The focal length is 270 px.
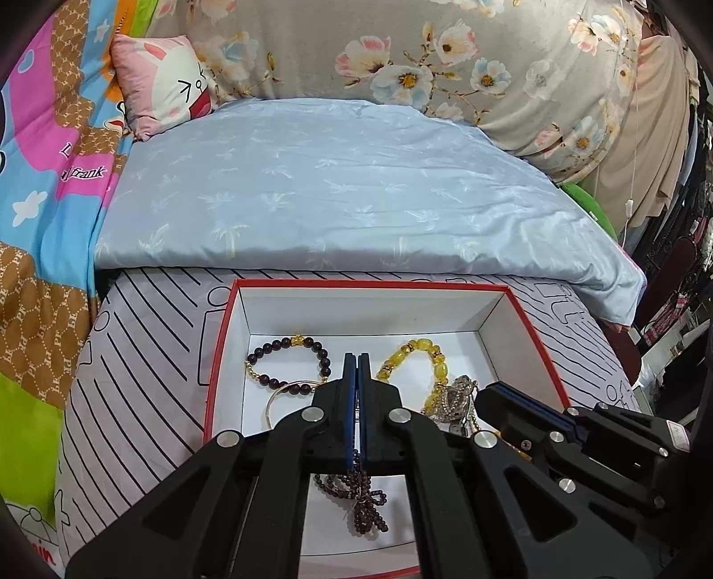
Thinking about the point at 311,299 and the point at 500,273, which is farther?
the point at 500,273

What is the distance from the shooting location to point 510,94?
744mm

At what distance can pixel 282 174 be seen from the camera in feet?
1.198

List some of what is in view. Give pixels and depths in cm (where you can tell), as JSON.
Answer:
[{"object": "dark bead bracelet", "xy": [290, 364]}, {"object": "thin gold bangle", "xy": [285, 396]}, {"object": "open red-rimmed box", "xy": [526, 321], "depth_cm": 19.8}]

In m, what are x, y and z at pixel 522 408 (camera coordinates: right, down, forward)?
(0.075, 0.054, 0.099)

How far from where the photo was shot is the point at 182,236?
0.241m

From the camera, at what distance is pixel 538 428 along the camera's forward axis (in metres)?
0.089

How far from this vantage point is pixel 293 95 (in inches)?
30.48

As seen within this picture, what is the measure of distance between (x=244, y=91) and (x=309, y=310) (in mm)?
943

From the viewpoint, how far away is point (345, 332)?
23.1cm

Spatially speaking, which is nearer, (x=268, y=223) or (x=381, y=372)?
(x=381, y=372)

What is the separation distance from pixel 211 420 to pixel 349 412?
8.2cm

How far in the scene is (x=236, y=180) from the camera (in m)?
0.336

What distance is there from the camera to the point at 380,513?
0.449 feet

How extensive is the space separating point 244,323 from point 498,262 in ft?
0.976

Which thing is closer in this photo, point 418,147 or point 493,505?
point 493,505

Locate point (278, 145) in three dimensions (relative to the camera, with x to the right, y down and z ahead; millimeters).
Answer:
(-149, -272, 455)

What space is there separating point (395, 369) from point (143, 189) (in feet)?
1.364
